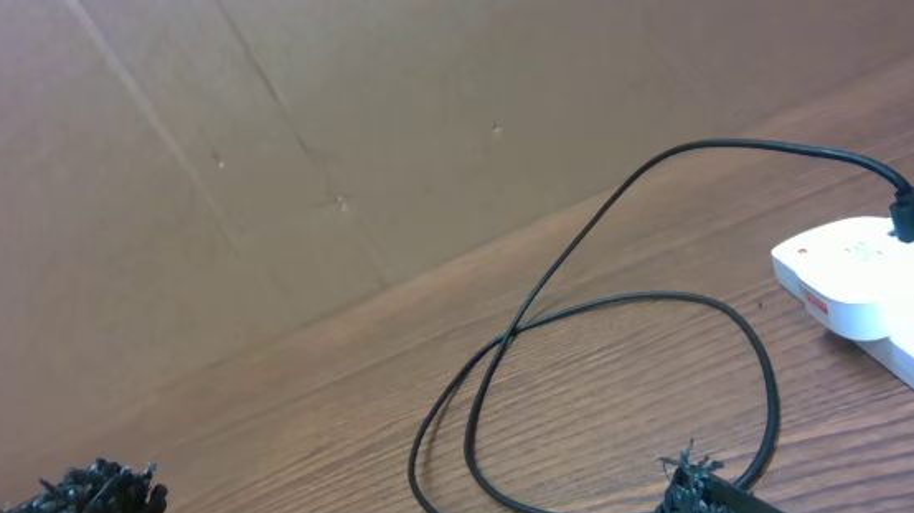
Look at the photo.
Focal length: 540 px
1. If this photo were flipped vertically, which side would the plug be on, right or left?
right
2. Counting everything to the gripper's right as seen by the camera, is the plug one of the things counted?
yes
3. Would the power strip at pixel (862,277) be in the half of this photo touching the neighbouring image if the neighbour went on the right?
yes
